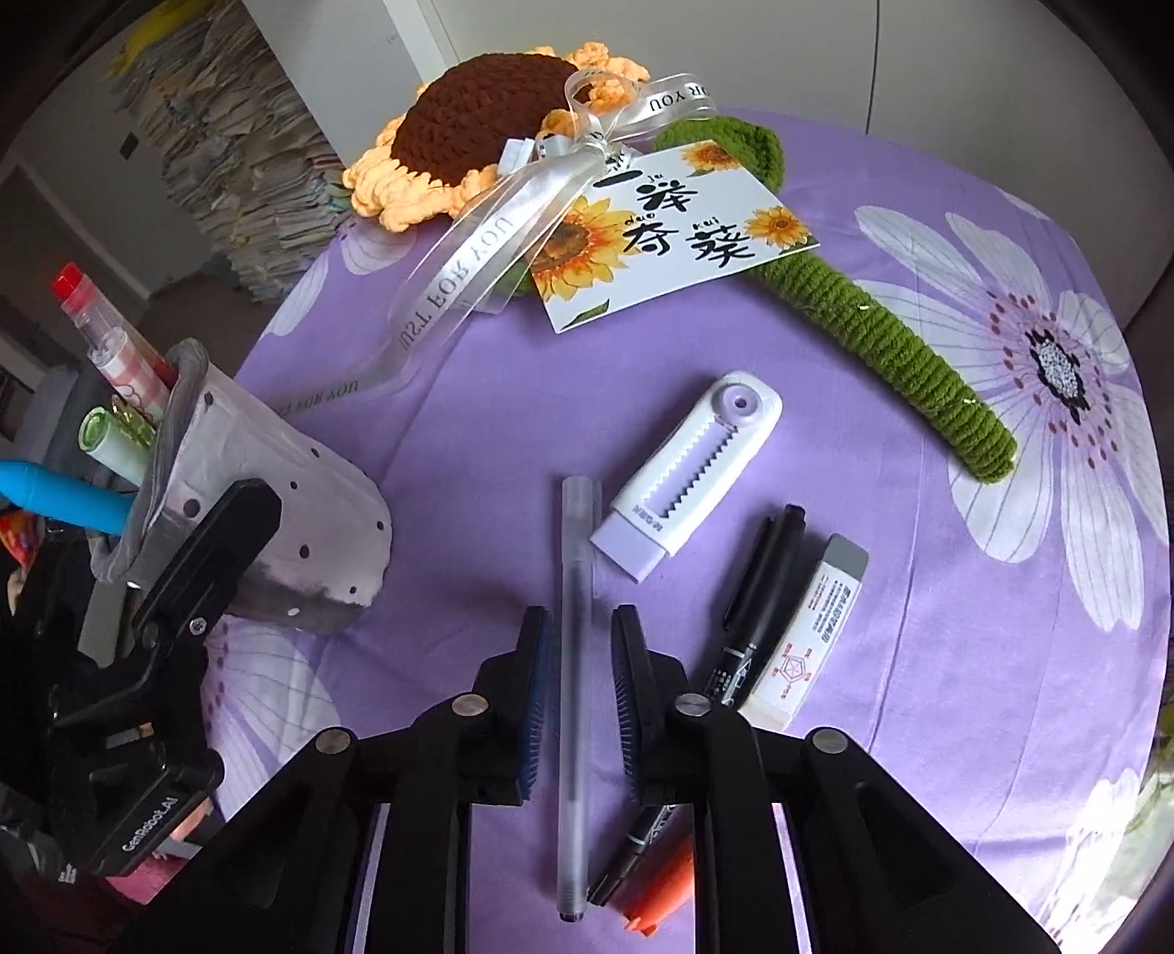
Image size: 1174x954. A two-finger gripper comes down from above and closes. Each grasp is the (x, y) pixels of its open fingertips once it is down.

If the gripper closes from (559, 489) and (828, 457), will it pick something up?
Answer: Yes

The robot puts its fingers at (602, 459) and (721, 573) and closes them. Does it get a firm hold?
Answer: Yes

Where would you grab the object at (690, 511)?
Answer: [[638, 433], [752, 519]]

